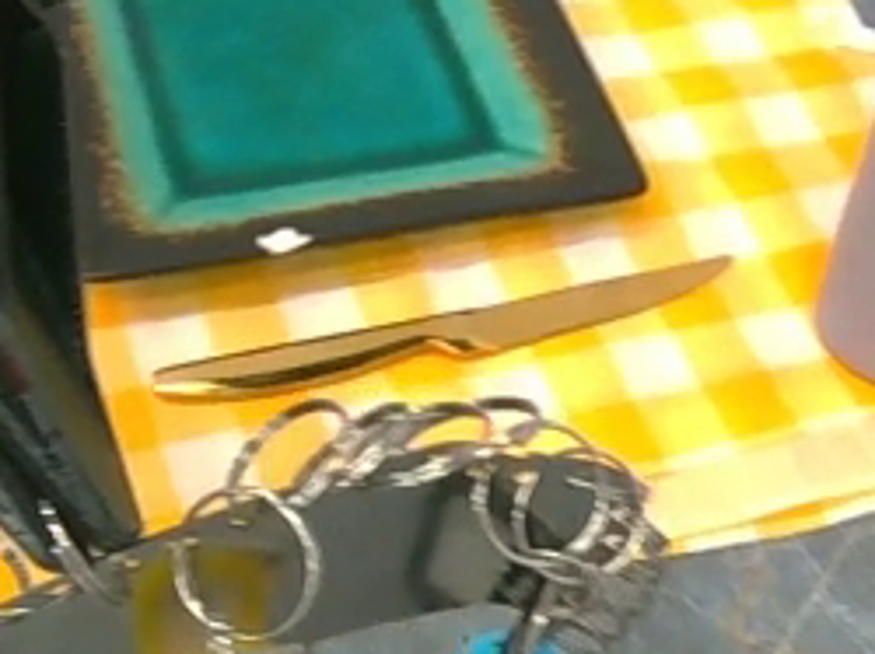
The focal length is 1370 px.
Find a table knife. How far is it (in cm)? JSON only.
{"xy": [484, 330], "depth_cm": 47.5}
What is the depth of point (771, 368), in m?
0.49
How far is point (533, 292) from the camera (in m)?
0.49
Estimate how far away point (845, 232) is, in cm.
46.2
